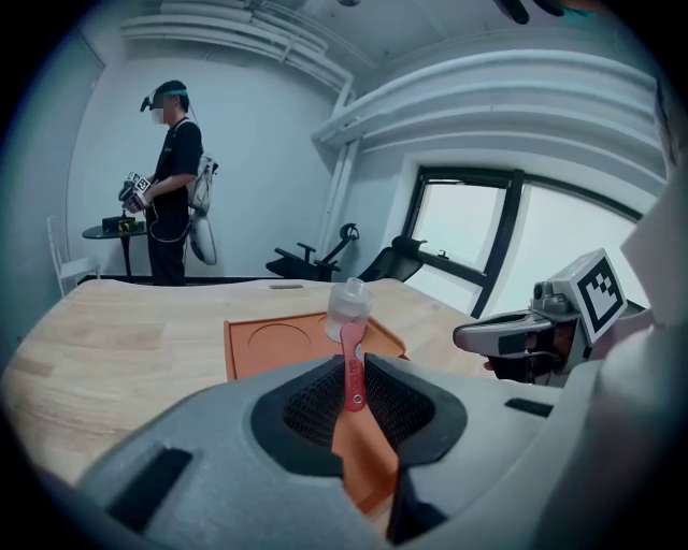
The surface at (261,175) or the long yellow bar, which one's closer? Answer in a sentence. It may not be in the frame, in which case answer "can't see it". can't see it
